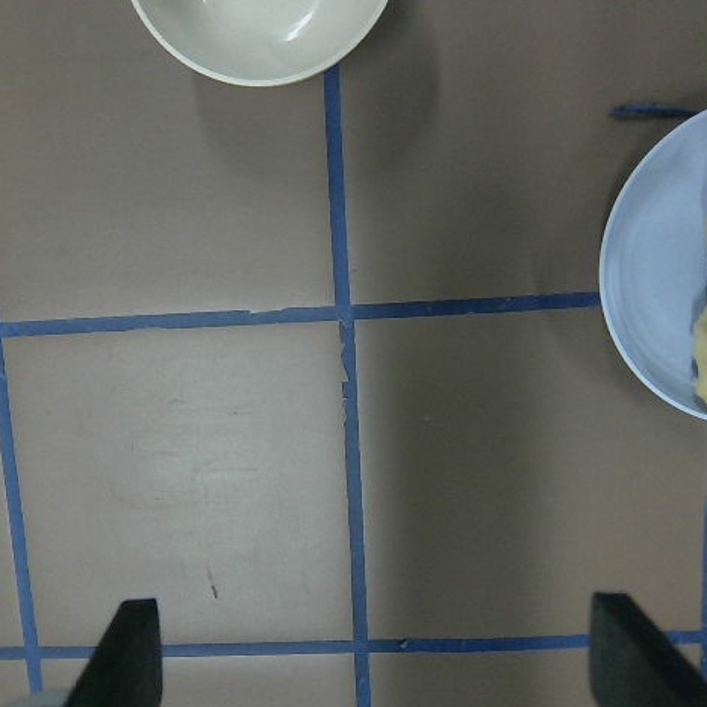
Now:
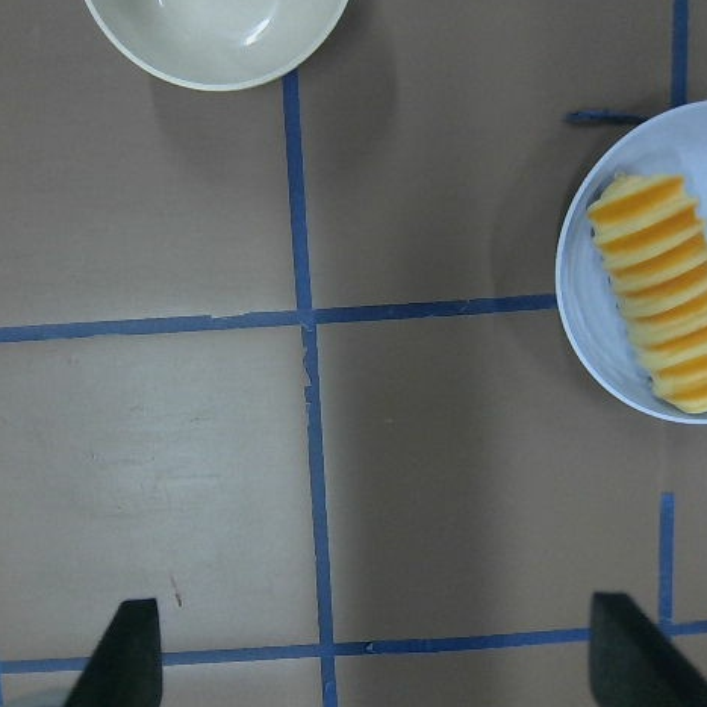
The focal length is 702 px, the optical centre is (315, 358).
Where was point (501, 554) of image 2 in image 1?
[539, 555]
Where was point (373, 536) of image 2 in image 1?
[409, 534]
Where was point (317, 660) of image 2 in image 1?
[350, 656]
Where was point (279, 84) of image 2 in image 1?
[320, 80]
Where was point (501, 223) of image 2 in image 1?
[544, 219]
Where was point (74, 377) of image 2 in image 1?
[116, 370]
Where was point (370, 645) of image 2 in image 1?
[404, 643]
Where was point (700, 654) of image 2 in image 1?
out of view
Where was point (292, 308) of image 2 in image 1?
[331, 303]
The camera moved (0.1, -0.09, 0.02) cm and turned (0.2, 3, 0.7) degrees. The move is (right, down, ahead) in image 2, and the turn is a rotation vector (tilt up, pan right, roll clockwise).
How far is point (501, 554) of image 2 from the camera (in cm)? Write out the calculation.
In image 1: (539, 555)
Lens distortion: small
Without the rotation = (539, 555) rotated by (-0.2, -3, -0.7) degrees = (502, 552)
Disparity in y = 552 - 554 = -2 px, too small to triangulate
Estimated depth ~ 49.1 cm
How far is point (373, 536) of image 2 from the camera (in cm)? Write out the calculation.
In image 1: (409, 534)
Lens distortion: small
Without the rotation = (409, 534) rotated by (-0.2, -3, -0.7) degrees = (374, 535)
Disparity in x = 374 - 373 = 1 px, too small to triangulate
Estimated depth ~ 48.9 cm
